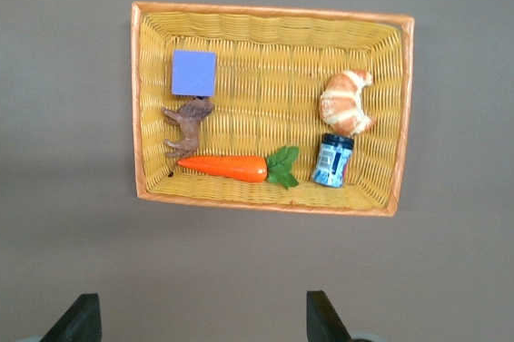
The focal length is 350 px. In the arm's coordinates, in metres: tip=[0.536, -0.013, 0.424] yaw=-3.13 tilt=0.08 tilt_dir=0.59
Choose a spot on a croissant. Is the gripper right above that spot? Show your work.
Croissant: at (340, 102)
Going straight down, the gripper lands at: (234, 167)
Gap right in the image: about 0.156 m
Gap up in the image: about 0.099 m
Image right, in the arm's axes = (cos(yaw), sin(yaw)) = (cos(-3.13), sin(-3.13)) = (-1.000, -0.012)
Image up, in the arm's axes = (-sin(yaw), cos(yaw)) = (0.012, -1.000)
Move = gap right * image right + gap up * image up = 0.156 * (-1.000, -0.012) + 0.099 * (0.012, -1.000) = (-0.155, -0.101) m
Goal = tip + move = (0.536, -0.013) + (-0.155, -0.101) = (0.381, -0.114) m
Length of the move = sqrt((-0.155)^2 + (-0.101)^2) = 0.185 m
Lined up (within 0.02 m)? 0.185 >= 0.02, so no
